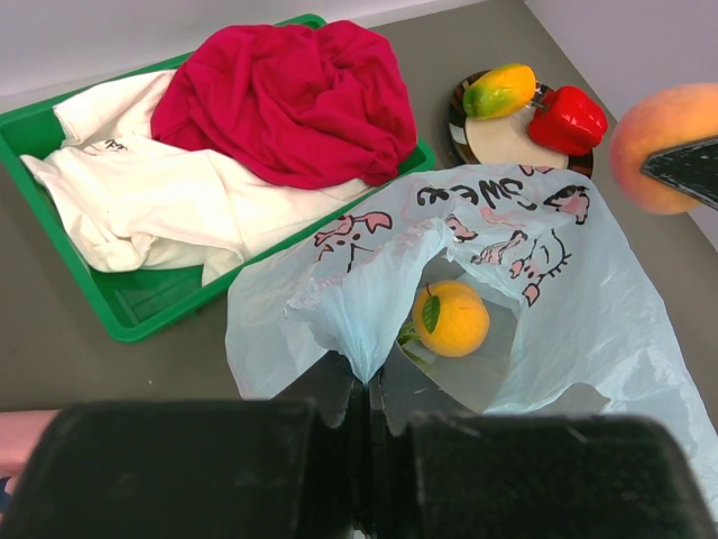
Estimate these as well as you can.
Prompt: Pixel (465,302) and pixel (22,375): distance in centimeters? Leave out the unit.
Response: 40.2

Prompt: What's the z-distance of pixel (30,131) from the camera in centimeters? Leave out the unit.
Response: 40.1

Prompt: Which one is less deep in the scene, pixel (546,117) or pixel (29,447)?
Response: pixel (29,447)

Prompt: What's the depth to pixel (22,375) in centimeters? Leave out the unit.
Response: 37.9

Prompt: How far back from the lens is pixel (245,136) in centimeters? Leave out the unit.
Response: 45.2

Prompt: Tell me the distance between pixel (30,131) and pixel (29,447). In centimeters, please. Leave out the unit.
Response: 27.8

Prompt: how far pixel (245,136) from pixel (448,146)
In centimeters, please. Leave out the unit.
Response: 27.2

